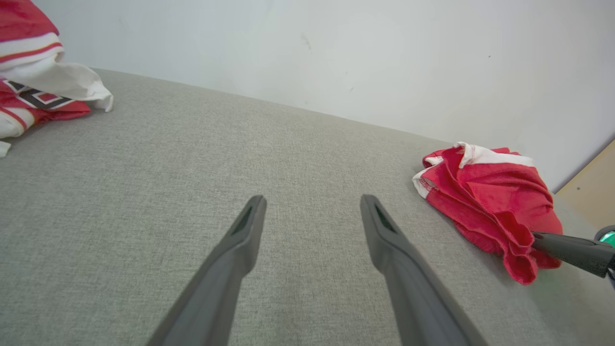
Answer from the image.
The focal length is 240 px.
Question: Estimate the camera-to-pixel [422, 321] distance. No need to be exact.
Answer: Seen from the camera, pixel [422, 321] lies at a depth of 6 cm.

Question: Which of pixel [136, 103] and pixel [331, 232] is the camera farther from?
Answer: Seen from the camera, of pixel [136, 103] and pixel [331, 232] the further one is pixel [136, 103].

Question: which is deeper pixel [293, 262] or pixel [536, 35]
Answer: Of pixel [293, 262] and pixel [536, 35], the one with the larger depth is pixel [536, 35].

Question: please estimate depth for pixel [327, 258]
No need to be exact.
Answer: The range from the camera to pixel [327, 258] is 18 cm.

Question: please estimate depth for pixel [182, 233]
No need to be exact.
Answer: Pixel [182, 233] is at a depth of 16 cm.

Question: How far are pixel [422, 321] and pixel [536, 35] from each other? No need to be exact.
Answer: The Euclidean distance from pixel [422, 321] to pixel [536, 35] measures 99 cm.

